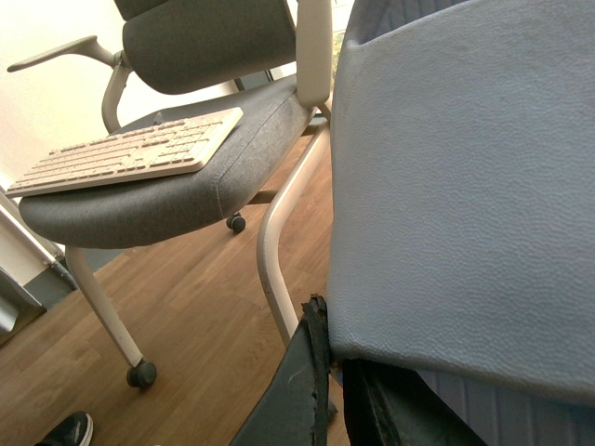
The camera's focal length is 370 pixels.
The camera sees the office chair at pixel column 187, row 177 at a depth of 43.8 centimetres.
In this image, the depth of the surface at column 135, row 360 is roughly 76.8 centimetres.
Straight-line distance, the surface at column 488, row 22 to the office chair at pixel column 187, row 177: 40.7 centimetres.
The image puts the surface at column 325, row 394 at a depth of 6.5 centimetres.
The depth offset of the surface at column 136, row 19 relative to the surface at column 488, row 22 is 77.3 centimetres.
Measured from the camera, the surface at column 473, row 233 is 6.1 centimetres away.
